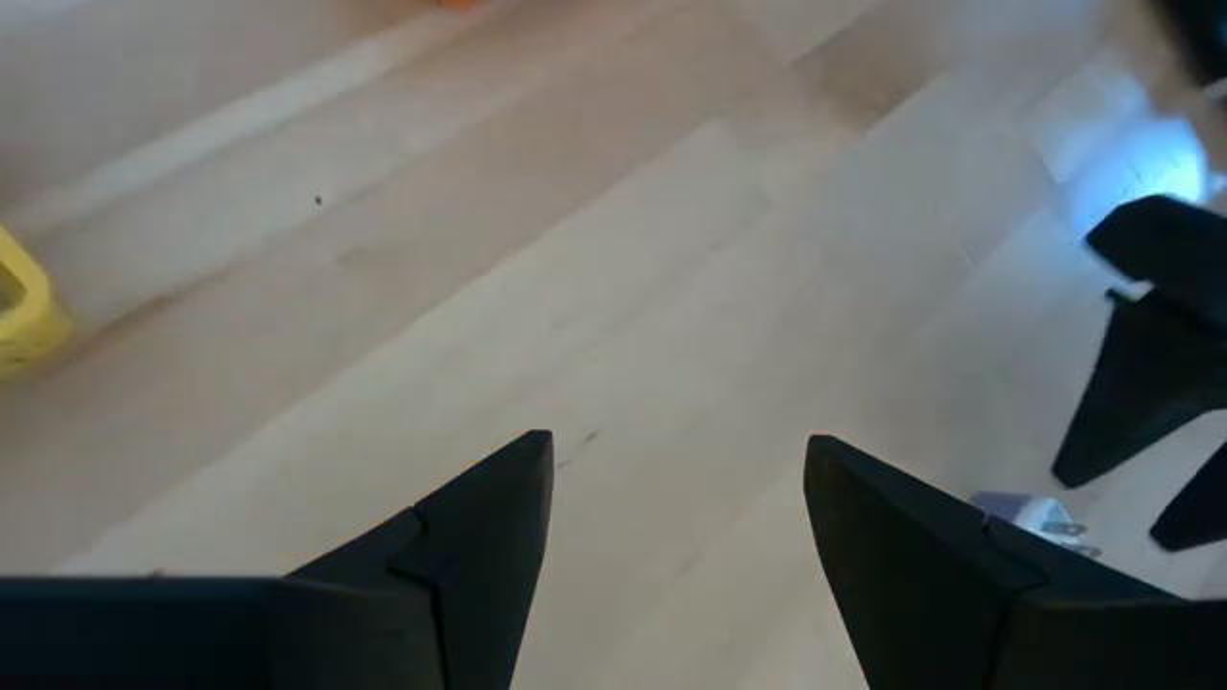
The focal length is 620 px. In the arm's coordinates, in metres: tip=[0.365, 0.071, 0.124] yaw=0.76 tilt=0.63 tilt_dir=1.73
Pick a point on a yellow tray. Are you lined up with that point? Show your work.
Yellow tray: at (35, 326)
Going straight down, the gripper lands at: (514, 456)
Gap right in the picture ~ -0.130 m
Gap up in the picture ~ 0.032 m
Picture right, in the arm's axes = (cos(yaw), sin(yaw)) = (cos(0.76), sin(0.76)) = (0.725, 0.689)
Picture up, in the arm's axes = (-sin(yaw), cos(yaw)) = (-0.689, 0.725)
Move = gap right * picture right + gap up * picture up = -0.130 * (0.725, 0.689) + 0.032 * (-0.689, 0.725) = (-0.116, -0.066) m
New position = tip + move = (0.365, 0.071) + (-0.116, -0.066) = (0.249, 0.005) m
Length of the move = sqrt((-0.116)**2 + (-0.066)**2) = 0.133 m
Lined up (within 0.02 m)? 0.133 >= 0.02, so no
